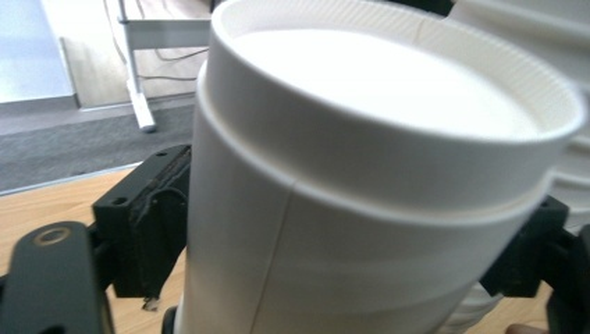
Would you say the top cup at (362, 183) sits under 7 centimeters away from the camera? Yes
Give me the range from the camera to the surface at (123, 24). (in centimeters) It's 141.0 centimeters away.
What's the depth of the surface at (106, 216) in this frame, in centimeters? Estimated at 6.6 centimeters.
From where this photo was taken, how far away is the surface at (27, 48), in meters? I'd estimate 1.249 meters.
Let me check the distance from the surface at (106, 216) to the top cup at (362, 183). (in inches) Just about 2.2 inches.
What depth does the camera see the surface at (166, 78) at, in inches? That's 74.2 inches.
